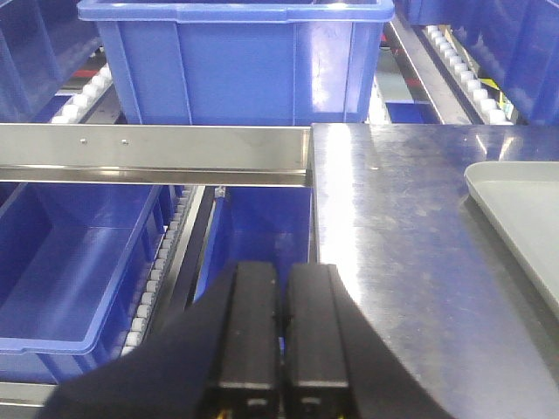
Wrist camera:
**Need the closer of the spot at pixel 495,364 and the shelf located at 153,153 to the camera.**
the spot at pixel 495,364

**Distance of the spot at pixel 112,301 relative to the shelf located at 153,153?**
0.379 m

**What depth does the camera see the spot at pixel 504,89 at?**
0.652 m

**If I'm looking through this camera, how far away is the spot at pixel 314,223?**
0.378 m

**Work out which of the spot at pixel 385,222 and the spot at pixel 186,316 is closer to the camera.**
the spot at pixel 186,316

